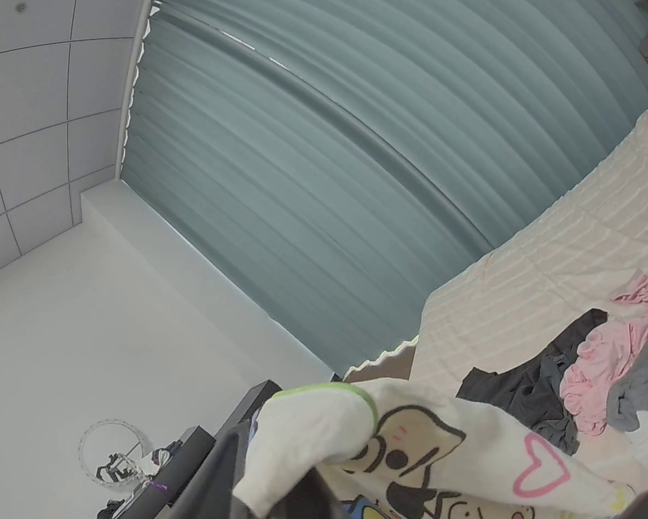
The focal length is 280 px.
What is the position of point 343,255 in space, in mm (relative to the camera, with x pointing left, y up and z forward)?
(-126, 23, 1852)

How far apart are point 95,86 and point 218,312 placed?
200.0cm

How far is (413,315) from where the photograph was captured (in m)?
1.861

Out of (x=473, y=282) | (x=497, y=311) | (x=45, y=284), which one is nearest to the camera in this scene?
(x=497, y=311)

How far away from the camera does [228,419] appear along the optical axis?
2008 millimetres

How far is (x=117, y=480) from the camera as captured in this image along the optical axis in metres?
1.239

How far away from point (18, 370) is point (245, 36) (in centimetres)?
277.5

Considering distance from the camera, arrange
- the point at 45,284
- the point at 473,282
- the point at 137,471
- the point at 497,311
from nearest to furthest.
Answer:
the point at 497,311
the point at 473,282
the point at 137,471
the point at 45,284

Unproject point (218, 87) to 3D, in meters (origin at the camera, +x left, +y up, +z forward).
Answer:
(0.603, 1.088, 1.536)

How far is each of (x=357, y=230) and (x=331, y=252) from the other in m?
0.242

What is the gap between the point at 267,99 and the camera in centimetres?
148.9

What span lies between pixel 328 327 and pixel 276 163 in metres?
1.280

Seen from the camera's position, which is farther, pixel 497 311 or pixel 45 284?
pixel 45 284

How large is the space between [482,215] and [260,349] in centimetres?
179.4

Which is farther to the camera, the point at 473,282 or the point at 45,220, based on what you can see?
the point at 45,220

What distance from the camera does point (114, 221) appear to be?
78.90 inches

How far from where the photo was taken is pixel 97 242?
2.134 m

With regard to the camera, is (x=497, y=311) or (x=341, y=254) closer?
(x=497, y=311)

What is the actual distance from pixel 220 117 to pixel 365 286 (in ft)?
4.746

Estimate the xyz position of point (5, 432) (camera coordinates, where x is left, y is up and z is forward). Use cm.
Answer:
(211.1, -121.5, 92.0)

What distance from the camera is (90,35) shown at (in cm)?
110.4

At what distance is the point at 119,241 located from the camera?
2020 millimetres

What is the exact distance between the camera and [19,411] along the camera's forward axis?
3.487 feet
